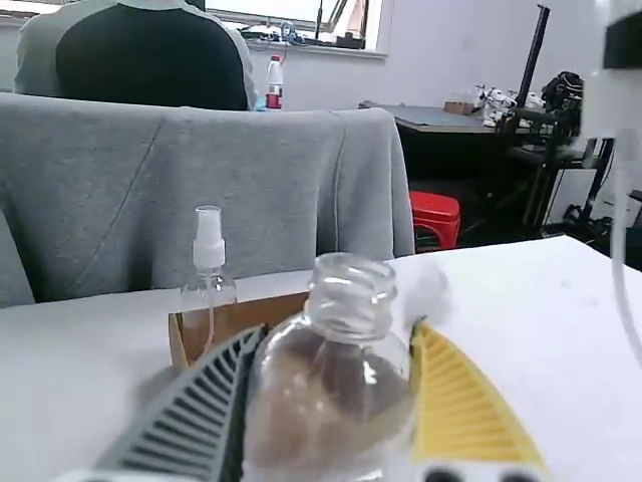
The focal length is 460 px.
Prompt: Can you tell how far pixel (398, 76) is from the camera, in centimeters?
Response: That's 221.0 centimeters.

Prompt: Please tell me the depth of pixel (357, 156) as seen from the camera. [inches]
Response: About 21.4 inches from the camera.

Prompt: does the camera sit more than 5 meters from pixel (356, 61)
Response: Nope.

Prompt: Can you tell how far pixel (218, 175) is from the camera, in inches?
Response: 19.0 inches.

